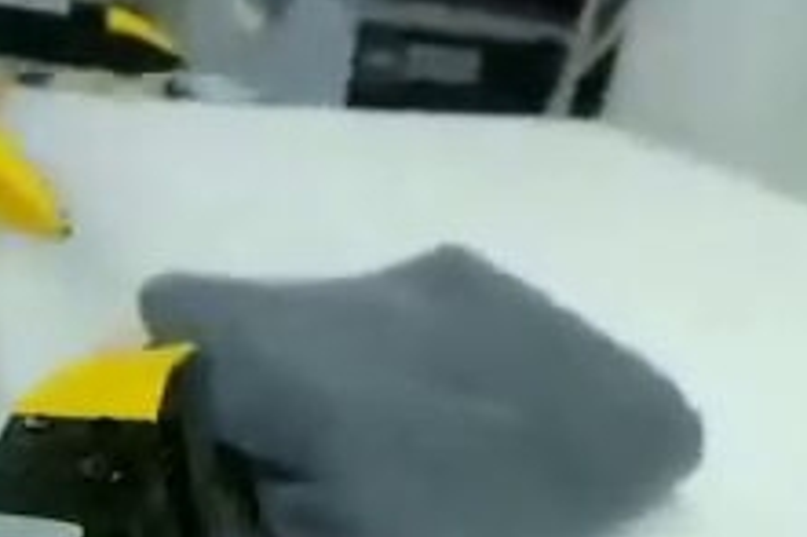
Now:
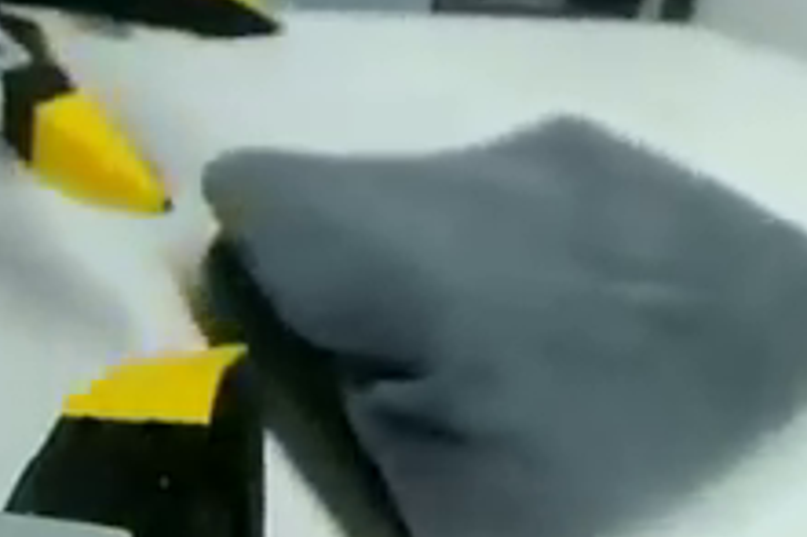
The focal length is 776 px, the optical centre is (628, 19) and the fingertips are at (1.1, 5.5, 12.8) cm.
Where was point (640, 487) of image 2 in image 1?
out of view
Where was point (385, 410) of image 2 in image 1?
[286, 503]
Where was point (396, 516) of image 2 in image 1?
out of view
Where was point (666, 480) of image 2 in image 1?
out of view
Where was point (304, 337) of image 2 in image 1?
[217, 435]
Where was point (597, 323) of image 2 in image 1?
[463, 439]
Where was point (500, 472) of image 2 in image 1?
out of view
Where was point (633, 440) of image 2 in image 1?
[495, 534]
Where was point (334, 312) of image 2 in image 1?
[244, 416]
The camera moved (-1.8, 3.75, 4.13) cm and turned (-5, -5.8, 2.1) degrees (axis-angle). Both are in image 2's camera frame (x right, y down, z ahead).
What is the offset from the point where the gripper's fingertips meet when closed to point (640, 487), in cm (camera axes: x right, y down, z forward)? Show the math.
Match in image 1: out of view, so can't triangulate
Depth ~ 17.4 cm
Right of the camera ~ 0.3 cm
Down from the camera ~ 12.1 cm
Offset = (right, down, depth) - fingertips = (0.3, 12.1, 17.4) - (1.1, 5.5, 12.8) = (-0.8, 6.6, 4.6) cm
Would the fingertips close on that exact spot? no
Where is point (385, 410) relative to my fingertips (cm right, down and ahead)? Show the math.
Match in image 1: (286, 503)
Lens distortion: too large to triangulate
Depth ~ 15.9 cm
Right of the camera ~ -5.7 cm
Down from the camera ~ 9.2 cm
Offset = (right, down, depth) - fingertips = (-5.7, 9.2, 15.9) - (1.1, 5.5, 12.8) = (-6.8, 3.7, 3.1) cm
Would the fingertips close on that exact spot? no
